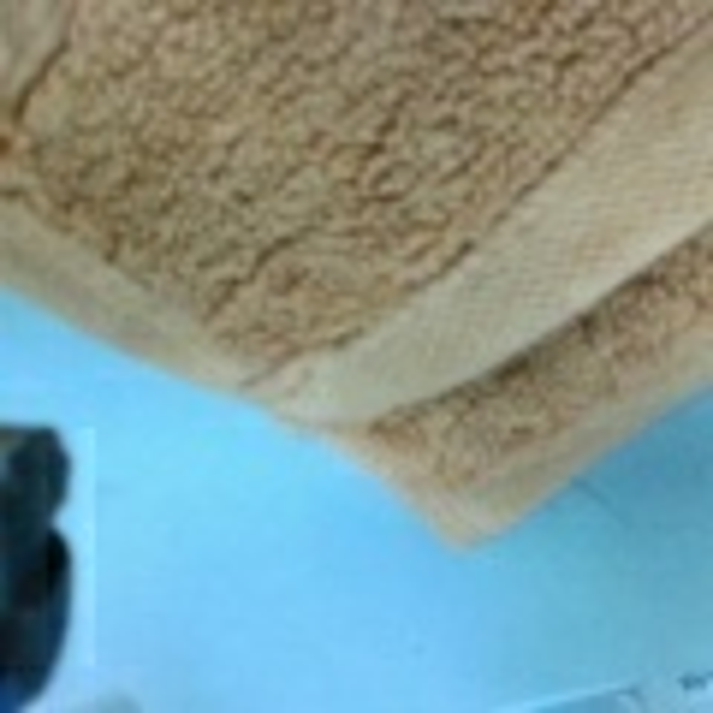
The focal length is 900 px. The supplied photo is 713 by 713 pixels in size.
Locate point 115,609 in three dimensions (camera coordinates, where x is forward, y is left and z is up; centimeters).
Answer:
(14.5, 4.3, -3.6)

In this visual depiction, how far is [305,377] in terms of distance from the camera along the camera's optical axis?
0.10 metres

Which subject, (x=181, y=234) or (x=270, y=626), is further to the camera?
(x=270, y=626)

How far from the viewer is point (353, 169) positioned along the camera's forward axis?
88 mm

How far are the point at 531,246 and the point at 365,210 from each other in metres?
0.02

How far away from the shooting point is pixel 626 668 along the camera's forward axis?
16.5cm

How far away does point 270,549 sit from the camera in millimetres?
141

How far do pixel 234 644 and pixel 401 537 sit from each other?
0.04m

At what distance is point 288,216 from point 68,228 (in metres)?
0.02

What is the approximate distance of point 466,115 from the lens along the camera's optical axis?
8.7cm

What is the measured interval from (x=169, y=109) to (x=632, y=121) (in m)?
0.04

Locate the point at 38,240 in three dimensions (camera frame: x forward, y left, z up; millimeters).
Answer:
(85, 32, 13)

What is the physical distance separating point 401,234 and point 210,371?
0.03 meters

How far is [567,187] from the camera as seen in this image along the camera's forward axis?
8.9cm

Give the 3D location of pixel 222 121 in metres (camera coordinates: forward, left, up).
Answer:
(0.086, 0.015, 0.025)

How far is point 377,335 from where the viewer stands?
9.7 cm

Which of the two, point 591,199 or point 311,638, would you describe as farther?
point 311,638

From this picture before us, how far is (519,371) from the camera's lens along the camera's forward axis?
0.371 feet

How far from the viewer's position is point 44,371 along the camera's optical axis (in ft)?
0.39

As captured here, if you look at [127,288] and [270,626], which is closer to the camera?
[127,288]
